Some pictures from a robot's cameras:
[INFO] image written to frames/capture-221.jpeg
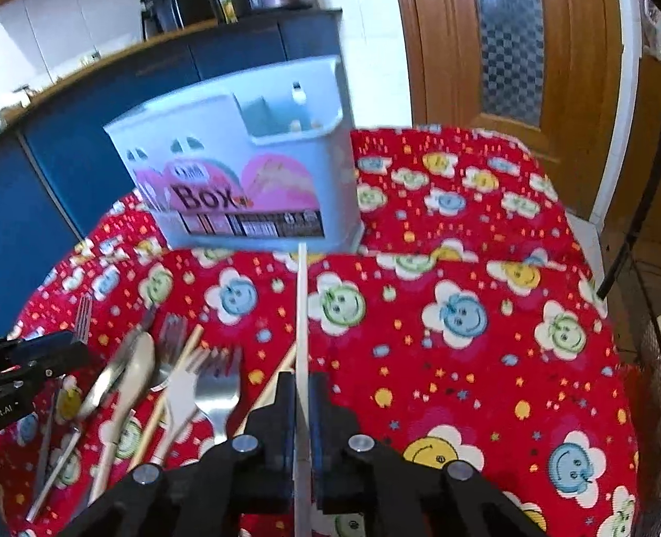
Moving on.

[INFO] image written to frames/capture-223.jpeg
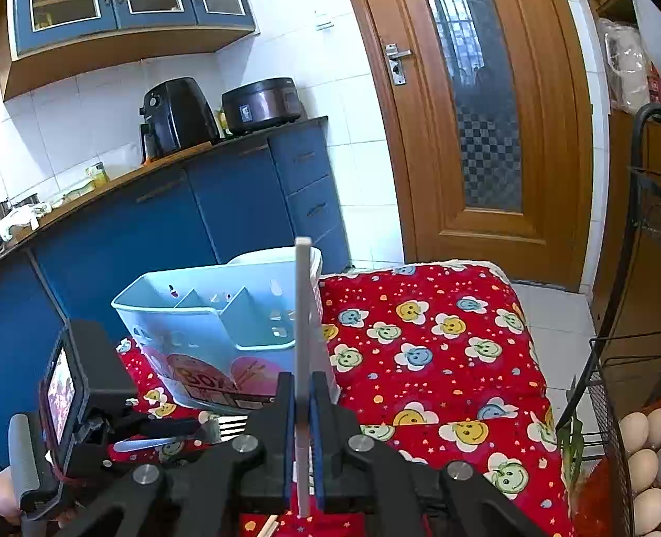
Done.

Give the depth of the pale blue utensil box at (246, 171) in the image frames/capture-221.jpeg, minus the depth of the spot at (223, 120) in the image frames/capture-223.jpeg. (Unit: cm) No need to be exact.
-110cm.

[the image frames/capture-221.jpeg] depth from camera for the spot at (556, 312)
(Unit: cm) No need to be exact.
~17cm.

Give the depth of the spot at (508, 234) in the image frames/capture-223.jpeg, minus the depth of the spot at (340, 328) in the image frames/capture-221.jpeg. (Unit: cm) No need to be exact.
104cm.

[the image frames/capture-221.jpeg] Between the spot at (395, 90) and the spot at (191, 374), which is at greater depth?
The spot at (395, 90).

